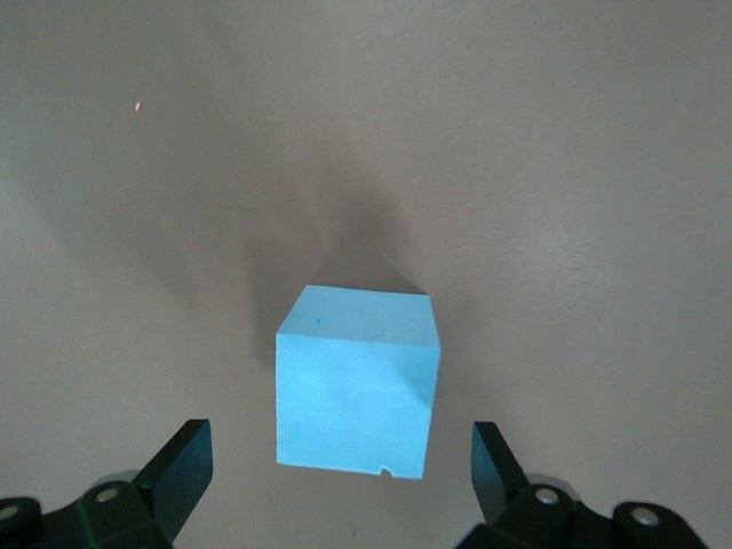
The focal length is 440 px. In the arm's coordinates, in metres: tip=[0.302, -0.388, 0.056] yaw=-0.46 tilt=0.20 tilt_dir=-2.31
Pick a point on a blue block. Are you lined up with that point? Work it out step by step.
Blue block: at (357, 383)
Going straight down, the gripper lands at: (344, 433)
Gap right in the image ≈ 0.006 m
Gap up in the image ≈ 0.022 m
Image right, in the arm's axes = (cos(yaw), sin(yaw)) = (cos(-0.46), sin(-0.46)) = (0.896, -0.444)
Image up, in the arm's axes = (-sin(yaw), cos(yaw)) = (0.444, 0.896)
Move = gap right * image right + gap up * image up = 0.006 * (0.896, -0.444) + 0.022 * (0.444, 0.896) = (0.015, 0.017) m
Goal = tip + move = (0.302, -0.388) + (0.015, 0.017) = (0.317, -0.371) m
Distance to move = sqrt(0.015^2 + 0.017^2) = 0.023 m
Lined up (within 0.02 m)? 0.023 >= 0.02, so no
